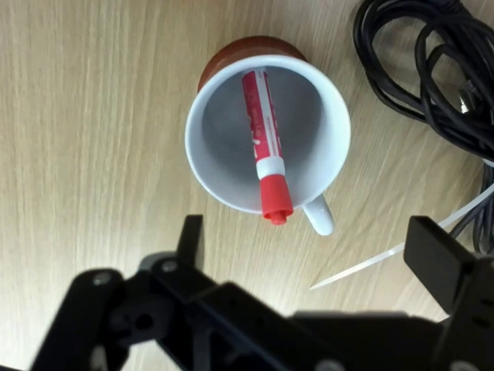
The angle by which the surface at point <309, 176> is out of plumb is 10°.
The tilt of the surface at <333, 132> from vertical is 7°.
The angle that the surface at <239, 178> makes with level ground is 83°.
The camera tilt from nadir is 27°.
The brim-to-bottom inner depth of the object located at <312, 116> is 85 mm.
